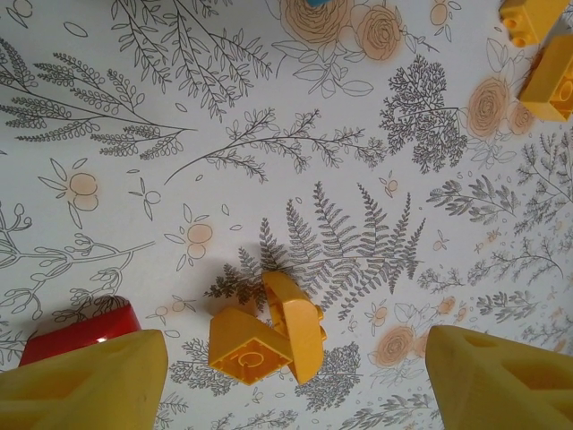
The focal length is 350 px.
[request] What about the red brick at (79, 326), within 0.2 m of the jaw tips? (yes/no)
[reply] yes
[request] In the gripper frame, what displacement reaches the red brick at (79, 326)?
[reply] left by 0.104 m, down by 0.049 m, forward by 0.057 m
